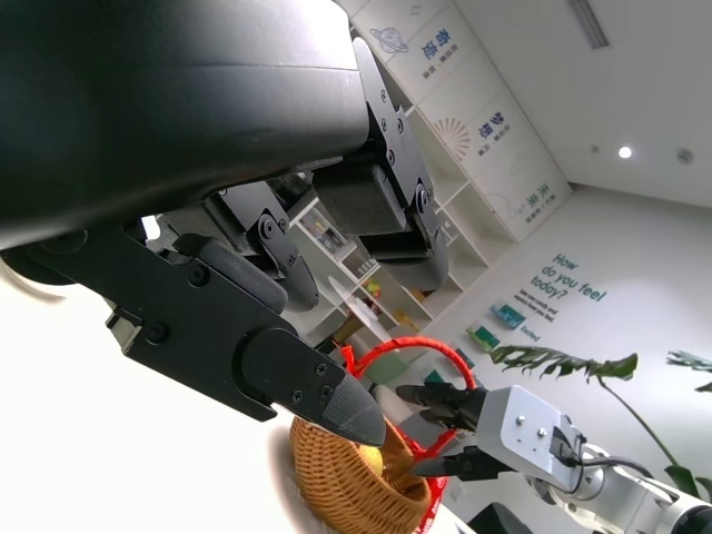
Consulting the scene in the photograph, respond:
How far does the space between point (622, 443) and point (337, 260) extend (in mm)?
2480

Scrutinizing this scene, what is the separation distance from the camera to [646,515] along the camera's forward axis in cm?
31.5

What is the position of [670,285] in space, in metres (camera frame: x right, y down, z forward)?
(1.938, 0.115, 2.747)

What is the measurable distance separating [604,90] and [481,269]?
182.8cm

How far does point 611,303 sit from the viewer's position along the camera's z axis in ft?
9.711

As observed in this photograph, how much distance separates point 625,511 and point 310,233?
11.899ft

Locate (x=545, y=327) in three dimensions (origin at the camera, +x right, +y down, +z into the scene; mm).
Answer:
(1337, 441, 3201)

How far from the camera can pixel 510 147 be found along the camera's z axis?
3745mm

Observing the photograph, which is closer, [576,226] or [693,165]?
[693,165]

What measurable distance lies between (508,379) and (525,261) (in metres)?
1.150

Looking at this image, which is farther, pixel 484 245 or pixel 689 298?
pixel 484 245

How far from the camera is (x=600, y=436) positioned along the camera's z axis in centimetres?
243.7

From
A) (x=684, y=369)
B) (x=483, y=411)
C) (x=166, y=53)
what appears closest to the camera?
(x=166, y=53)

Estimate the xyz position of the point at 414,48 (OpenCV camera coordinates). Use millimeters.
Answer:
(396, -1659, 3323)

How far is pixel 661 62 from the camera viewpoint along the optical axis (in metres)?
2.262

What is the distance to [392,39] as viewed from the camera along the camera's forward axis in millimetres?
3271

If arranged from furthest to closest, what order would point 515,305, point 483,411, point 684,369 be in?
1. point 515,305
2. point 684,369
3. point 483,411

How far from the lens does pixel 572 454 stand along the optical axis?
1.098ft

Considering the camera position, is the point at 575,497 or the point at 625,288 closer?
the point at 575,497

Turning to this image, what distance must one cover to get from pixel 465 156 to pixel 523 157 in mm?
543

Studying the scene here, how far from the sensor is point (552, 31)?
269.5 centimetres

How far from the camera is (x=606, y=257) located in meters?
3.237

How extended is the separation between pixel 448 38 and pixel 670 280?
2.319 meters
